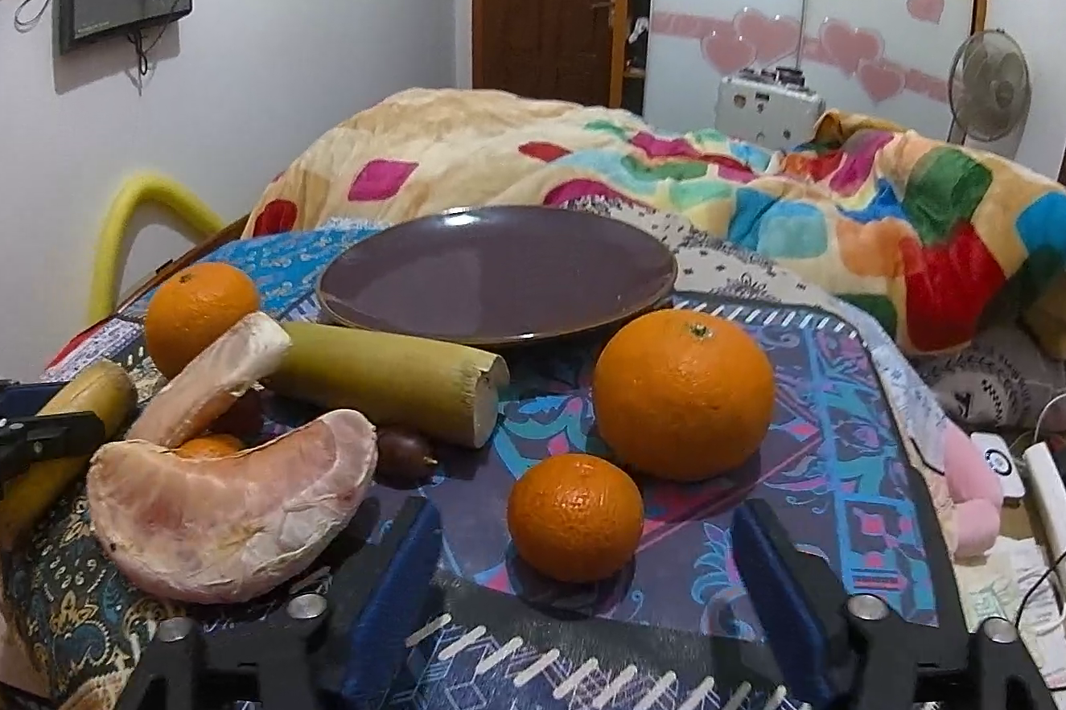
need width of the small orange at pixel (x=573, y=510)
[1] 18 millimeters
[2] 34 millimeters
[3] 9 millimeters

2

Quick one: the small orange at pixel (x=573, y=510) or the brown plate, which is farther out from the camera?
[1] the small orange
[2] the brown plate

2

